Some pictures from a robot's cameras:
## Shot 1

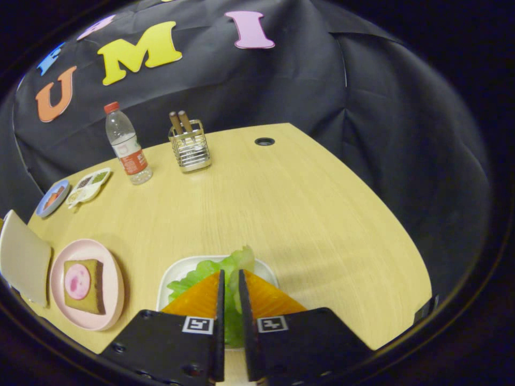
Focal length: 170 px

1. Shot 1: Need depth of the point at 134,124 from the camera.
54.1 centimeters
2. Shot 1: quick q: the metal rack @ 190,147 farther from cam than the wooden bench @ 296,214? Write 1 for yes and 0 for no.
1
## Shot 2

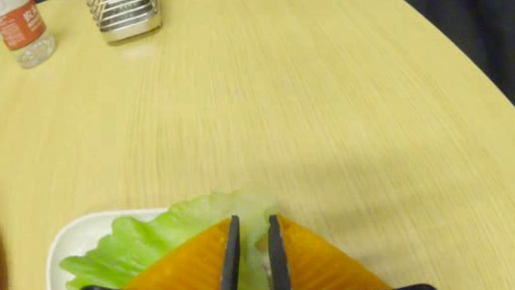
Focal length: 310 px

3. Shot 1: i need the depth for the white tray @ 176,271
18.6 centimeters
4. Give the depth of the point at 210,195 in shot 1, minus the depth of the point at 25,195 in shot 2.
10.9 centimeters
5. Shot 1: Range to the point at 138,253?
21.1 centimeters
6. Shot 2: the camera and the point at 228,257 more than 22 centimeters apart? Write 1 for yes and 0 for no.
0
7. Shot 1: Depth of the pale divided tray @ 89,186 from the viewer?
33.7 centimeters
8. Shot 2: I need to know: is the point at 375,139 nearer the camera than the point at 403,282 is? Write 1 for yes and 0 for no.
0
